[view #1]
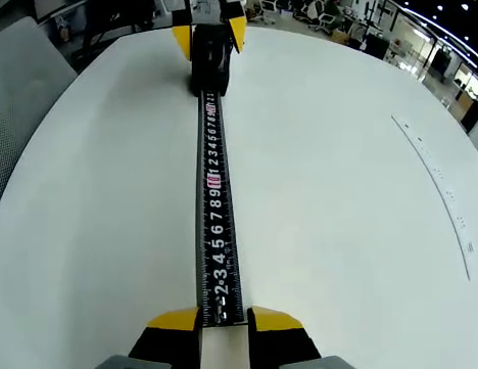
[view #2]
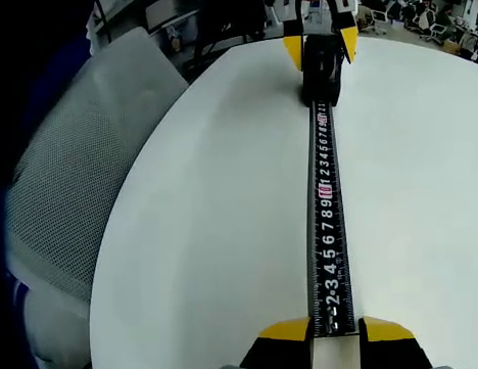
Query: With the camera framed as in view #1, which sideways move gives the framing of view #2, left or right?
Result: Left.
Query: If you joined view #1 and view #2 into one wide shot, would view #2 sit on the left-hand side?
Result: Yes.
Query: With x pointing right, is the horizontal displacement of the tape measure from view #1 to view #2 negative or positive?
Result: Positive.
